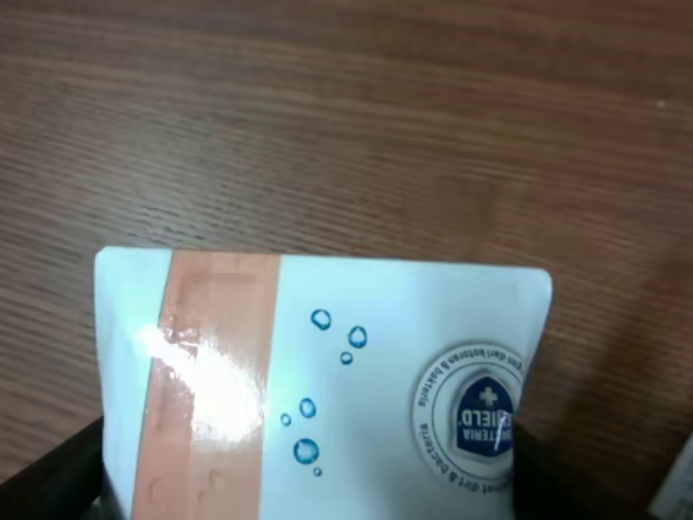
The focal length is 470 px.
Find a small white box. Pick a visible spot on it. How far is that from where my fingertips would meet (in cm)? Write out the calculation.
Where the fingertips would meet: at (306, 427), depth ~ 9.5 cm
Small white box: at (324, 377), depth ~ 7.3 cm
Forward = object depth - fingertip depth = 7.3 - 9.5 = -2.2 cm
Right of the fingertips ~ 0.3 cm
Down from the fingertips ~ -1.6 cm
Distance = sqrt(forward**2 + right**2 + down**2) = sqrt((-2.2)**2 + 0.3**2 + (-1.6)**2) = 2.7 cm
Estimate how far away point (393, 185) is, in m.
0.133
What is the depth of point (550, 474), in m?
0.065
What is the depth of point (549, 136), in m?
0.133
